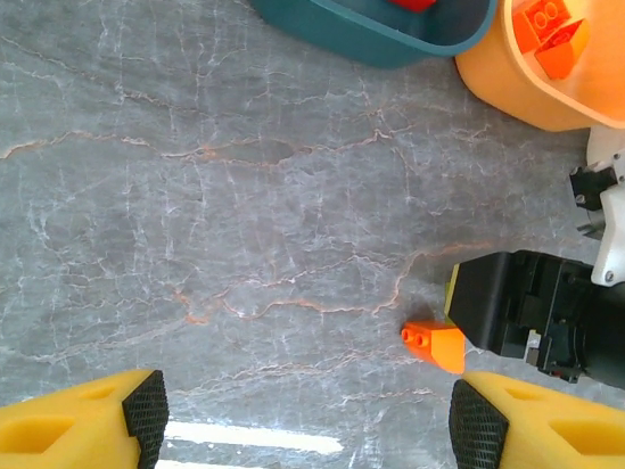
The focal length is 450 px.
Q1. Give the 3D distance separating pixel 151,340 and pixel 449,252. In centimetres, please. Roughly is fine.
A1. About 22 centimetres apart.

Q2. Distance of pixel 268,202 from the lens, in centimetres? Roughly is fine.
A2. That's 29 centimetres.

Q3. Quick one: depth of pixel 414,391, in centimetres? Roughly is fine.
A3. Its depth is about 34 centimetres.

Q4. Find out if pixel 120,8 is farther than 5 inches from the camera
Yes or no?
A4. Yes

